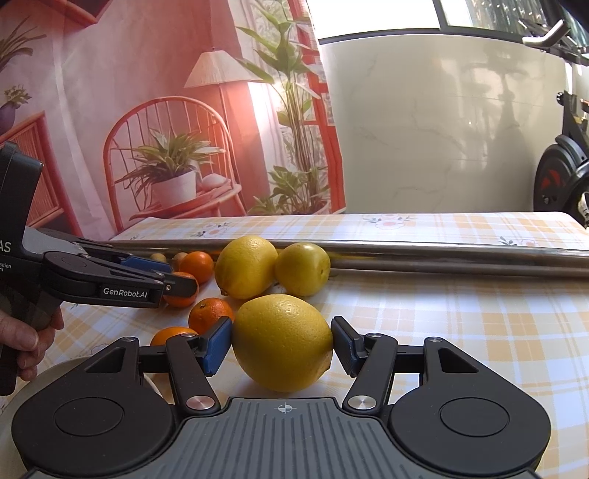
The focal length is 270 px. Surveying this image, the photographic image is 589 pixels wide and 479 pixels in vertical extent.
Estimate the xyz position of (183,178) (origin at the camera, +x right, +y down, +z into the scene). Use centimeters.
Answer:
(-29.4, -23.7, 76.7)

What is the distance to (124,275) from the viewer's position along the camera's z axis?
0.16 m

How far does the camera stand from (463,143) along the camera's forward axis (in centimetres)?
97.3

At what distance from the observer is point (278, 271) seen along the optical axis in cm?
23.5

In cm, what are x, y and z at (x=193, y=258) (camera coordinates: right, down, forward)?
(-9.6, 0.1, 28.9)

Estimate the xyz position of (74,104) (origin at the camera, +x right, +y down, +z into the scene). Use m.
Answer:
(-0.562, -0.418, 0.499)

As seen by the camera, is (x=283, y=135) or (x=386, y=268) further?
(x=283, y=135)

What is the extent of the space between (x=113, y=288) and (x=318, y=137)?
104.0 cm

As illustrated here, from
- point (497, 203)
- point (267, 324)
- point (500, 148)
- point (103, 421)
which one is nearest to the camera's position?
point (103, 421)

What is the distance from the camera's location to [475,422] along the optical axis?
42mm

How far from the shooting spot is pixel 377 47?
2.969ft

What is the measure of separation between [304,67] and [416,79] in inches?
19.99

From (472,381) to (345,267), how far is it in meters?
0.20

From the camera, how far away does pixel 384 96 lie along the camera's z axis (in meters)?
1.02

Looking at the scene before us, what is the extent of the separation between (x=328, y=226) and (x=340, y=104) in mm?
1007

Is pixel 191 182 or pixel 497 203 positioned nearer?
pixel 191 182

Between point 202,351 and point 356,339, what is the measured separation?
58 millimetres

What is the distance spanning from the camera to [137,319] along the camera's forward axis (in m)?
0.26

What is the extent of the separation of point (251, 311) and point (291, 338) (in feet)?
0.08

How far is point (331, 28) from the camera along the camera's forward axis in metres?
1.03

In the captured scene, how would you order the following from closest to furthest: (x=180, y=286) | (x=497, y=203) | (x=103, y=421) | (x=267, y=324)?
(x=103, y=421), (x=267, y=324), (x=180, y=286), (x=497, y=203)

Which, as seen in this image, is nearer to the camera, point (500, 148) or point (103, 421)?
point (103, 421)

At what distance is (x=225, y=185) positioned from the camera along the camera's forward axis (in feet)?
2.83
